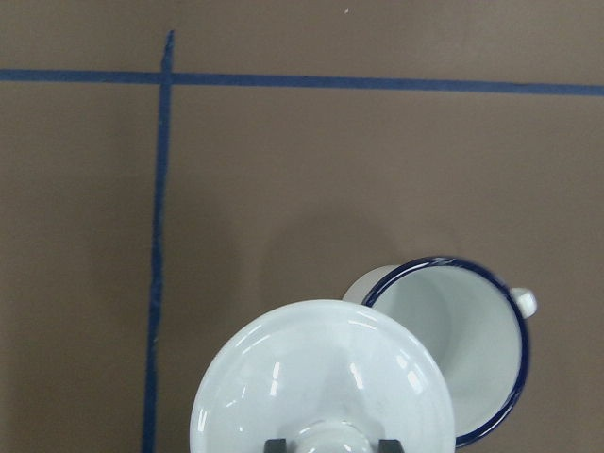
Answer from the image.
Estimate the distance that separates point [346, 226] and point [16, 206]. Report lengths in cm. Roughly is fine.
26 cm.

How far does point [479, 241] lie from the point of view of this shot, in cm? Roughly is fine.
37 cm.

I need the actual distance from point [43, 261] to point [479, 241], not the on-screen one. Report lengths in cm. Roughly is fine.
35 cm.

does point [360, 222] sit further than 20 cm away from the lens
Yes.

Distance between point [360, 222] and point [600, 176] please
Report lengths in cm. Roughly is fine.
22 cm.

